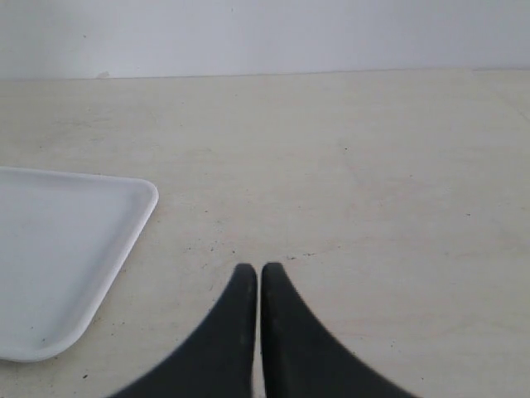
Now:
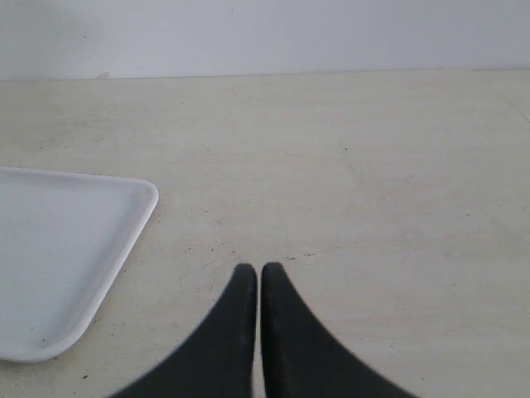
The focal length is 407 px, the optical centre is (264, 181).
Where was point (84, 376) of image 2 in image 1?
[84, 376]
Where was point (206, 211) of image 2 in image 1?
[206, 210]
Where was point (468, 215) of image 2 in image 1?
[467, 215]
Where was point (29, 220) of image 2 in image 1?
[29, 219]
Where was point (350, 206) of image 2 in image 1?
[350, 205]
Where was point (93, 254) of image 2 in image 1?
[93, 254]
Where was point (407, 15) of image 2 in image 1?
[406, 15]
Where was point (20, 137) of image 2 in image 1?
[19, 136]
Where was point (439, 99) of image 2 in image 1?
[438, 99]
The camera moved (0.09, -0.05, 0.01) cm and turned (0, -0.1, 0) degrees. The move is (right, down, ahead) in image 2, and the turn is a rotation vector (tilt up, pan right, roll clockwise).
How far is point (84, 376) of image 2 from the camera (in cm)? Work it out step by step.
Match in image 1: (84, 376)
Lens distortion: small
Corrected for the turn = (84, 376) rotated by (0, 0.1, 0) degrees = (85, 376)
Disparity in x = 85 − 84 = 1 px, too small to triangulate
Depth by eye ≈ 26.6 cm
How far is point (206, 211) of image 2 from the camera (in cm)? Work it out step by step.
Match in image 1: (206, 210)
Lens distortion: small
Corrected for the turn = (206, 210) rotated by (0, 0.1, 0) degrees = (207, 210)
Disparity in x = 207 − 206 = 1 px, too small to triangulate
Depth by eye ≈ 39.2 cm
